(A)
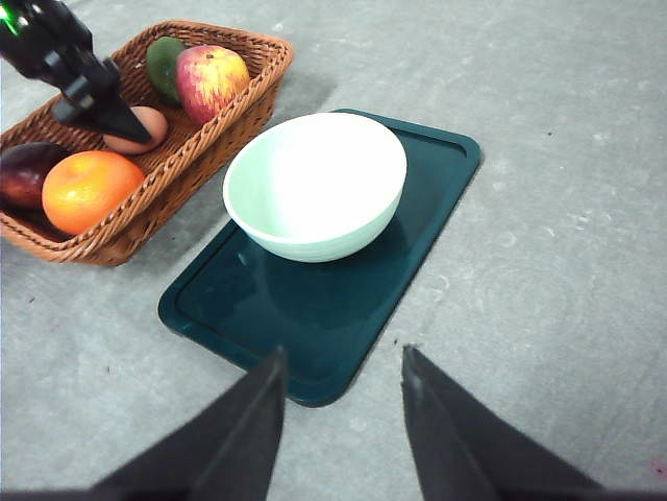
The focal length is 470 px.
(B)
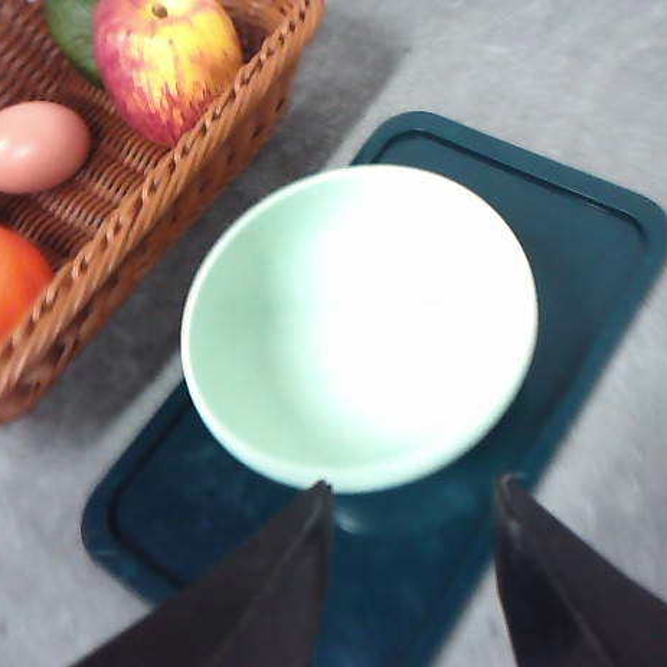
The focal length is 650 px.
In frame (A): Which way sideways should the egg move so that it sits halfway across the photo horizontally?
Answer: right
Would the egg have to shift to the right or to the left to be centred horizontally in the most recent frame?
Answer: right
